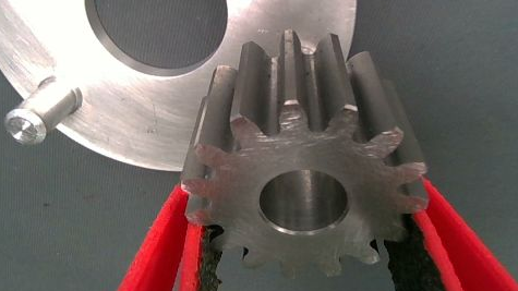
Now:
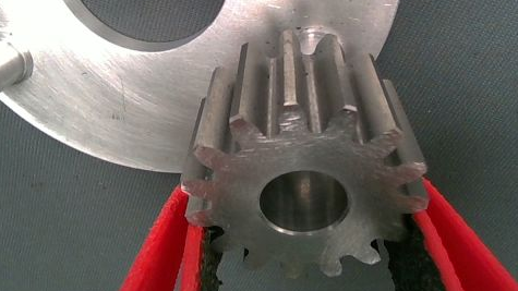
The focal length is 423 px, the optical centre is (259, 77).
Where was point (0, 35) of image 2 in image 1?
[54, 77]
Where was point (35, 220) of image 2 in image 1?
[88, 228]
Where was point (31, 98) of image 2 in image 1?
[81, 124]
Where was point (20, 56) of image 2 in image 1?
[72, 91]
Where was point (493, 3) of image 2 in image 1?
[428, 8]
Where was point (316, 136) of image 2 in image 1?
moved
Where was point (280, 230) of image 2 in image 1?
moved
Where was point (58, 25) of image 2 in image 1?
[99, 64]
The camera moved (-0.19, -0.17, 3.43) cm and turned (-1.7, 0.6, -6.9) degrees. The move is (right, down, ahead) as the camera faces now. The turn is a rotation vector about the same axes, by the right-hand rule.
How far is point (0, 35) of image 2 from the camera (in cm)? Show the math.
Match in image 1: (54, 77)
Lens distortion: small
With the camera's turn undone = (54, 77) rotated by (1.7, -0.6, 6.9) degrees = (50, 39)
Parallax in x = 50 - 0 = 50 px
Pixels from centre = 50 - 259 = -209 px
Depth = (focal length * move right - pixels from centre * move ahead) / parallax = (423 * (-0.19) - (-209) * 3.43) / 50 = (-80.37 - (-716.87)) / 50 = 636.5 / 50 = 12.7 cm
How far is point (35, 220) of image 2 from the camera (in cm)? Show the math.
Match in image 1: (88, 228)
Lens distortion: small
With the camera's turn undone = (88, 228) rotated by (1.7, -0.6, 6.9) degrees = (68, 193)
Parallax in x = 68 - 35 = 33 px
Pixels from centre = 68 - 259 = -191 px
Depth = (focal length * move right - pixels from centre * move ahead) / parallax = (423 * (-0.19) - (-191) * 3.43) / 33 = (-80.37 - (-655.13)) / 33 = 574.76 / 33 = 17.4 cm
